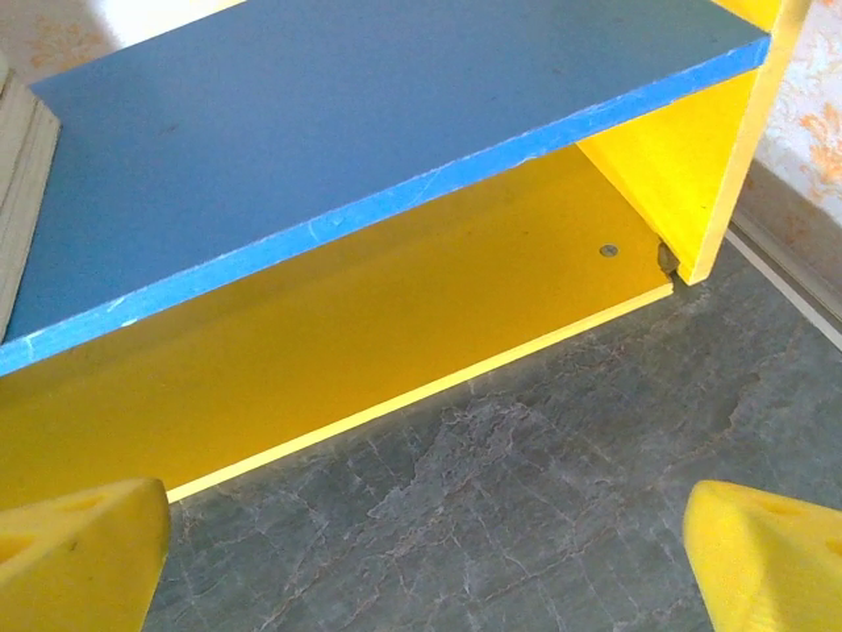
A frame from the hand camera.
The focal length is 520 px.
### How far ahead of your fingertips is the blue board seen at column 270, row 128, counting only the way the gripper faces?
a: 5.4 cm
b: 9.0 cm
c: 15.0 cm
c

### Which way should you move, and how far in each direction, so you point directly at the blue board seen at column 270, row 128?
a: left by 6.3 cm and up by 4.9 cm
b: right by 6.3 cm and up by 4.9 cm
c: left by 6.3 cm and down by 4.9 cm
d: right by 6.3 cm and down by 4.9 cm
a

